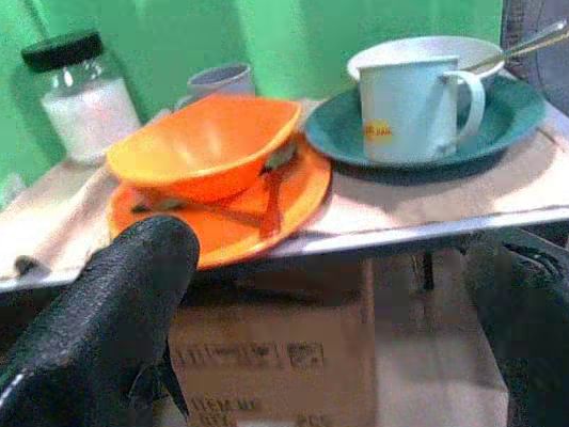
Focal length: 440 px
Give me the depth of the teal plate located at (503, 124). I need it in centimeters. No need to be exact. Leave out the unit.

39

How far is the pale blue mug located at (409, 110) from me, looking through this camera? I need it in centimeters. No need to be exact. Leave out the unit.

32

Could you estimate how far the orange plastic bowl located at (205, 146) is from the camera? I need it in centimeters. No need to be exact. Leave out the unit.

46

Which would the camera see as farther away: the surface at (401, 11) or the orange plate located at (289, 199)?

surface at (401, 11)

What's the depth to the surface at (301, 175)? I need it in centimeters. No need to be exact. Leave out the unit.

40

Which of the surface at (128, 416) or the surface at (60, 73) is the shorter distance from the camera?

surface at (128, 416)

